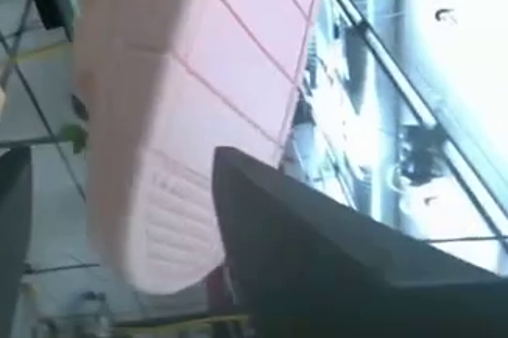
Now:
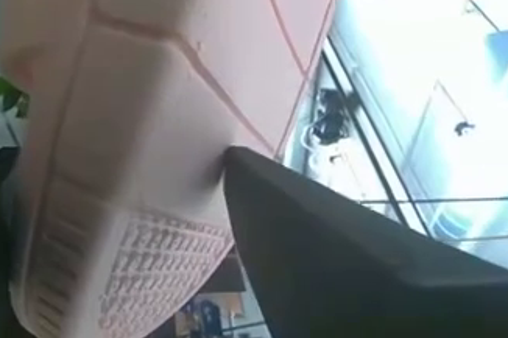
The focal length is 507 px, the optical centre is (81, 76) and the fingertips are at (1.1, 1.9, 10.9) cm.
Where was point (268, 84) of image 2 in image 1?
[256, 85]
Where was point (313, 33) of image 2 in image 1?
[295, 49]
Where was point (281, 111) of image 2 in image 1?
[277, 109]
